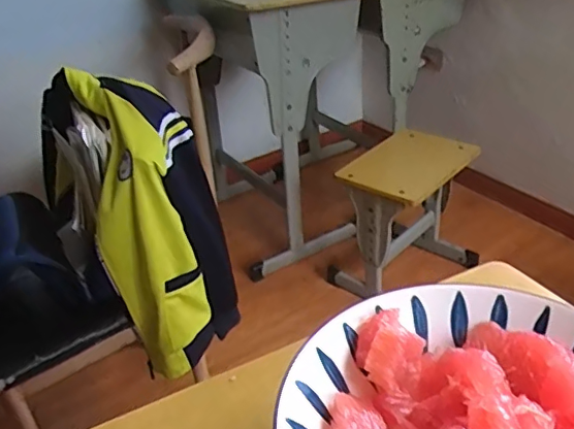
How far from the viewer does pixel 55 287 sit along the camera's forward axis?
946mm

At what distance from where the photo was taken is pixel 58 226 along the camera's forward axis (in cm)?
117.4

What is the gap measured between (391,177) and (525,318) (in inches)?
41.53

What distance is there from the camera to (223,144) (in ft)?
6.364

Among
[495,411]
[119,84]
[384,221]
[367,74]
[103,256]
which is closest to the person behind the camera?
[495,411]

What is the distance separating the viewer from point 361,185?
1.323 metres

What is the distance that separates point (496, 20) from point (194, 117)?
2.988ft

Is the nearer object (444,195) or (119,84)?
(119,84)

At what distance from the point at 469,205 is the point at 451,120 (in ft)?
0.978

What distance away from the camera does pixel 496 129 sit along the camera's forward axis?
186.8cm

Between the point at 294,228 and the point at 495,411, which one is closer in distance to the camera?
the point at 495,411

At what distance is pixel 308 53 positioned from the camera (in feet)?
4.636

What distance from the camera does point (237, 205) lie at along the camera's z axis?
186.8 centimetres

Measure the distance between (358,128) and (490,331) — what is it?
6.503 ft

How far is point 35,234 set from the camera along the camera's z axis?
1.134 metres

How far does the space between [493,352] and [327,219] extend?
4.951ft

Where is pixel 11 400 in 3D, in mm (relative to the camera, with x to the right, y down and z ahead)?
(-452, 306, 946)

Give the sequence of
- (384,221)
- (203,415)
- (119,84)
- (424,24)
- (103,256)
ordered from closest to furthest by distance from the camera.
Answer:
1. (203,415)
2. (103,256)
3. (119,84)
4. (384,221)
5. (424,24)

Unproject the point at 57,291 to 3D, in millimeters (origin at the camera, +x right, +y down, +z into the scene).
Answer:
(-378, 127, 950)

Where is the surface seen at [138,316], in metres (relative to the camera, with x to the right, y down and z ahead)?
(-0.250, 0.172, 0.973)

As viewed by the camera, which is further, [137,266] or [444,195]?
[444,195]

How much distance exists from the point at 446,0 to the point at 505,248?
75.8 centimetres

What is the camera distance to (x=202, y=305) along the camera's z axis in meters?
0.997
